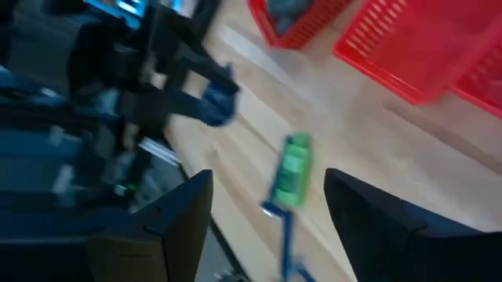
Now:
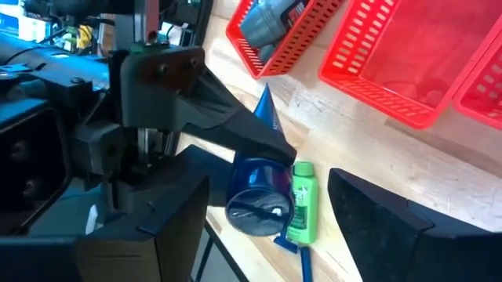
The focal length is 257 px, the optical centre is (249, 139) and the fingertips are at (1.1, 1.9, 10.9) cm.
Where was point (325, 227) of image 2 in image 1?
[311, 194]
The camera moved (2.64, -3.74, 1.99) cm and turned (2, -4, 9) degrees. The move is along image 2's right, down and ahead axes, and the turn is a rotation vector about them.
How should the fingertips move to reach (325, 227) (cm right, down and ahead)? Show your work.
Match in image 1: (311, 194)
Lens distortion: small
With the camera's turn undone = (311, 194) rotated by (-2, 4, -9) degrees = (340, 193)
Parallax in y = 193 - 227 = -34 px
Pixels from centre = 193 - 139 = 54 px
Depth = (focal length * move down - pixels from centre * move ahead) / parallax = (257 * (-3.74) - 54 * 1.99) / (-34) = (-961.18 - 107.46) / (-34) = -1068.64 / (-34) = 31.4 cm
Right of the camera = (x - centre x) * depth / focal length = (325 - 249) * 31.4 / 257 = 9.3 cm
Down from the camera = (y - centre y) * depth / focal length = (227 - 139) * 31.4 / 257 = 10.8 cm
From the fingertips = (right, down, depth) - fingertips = (9.3, 10.8, 31.4) - (1.1, 1.9, 10.9) = (8.2, 8.9, 20.5) cm
Between the fingers? no
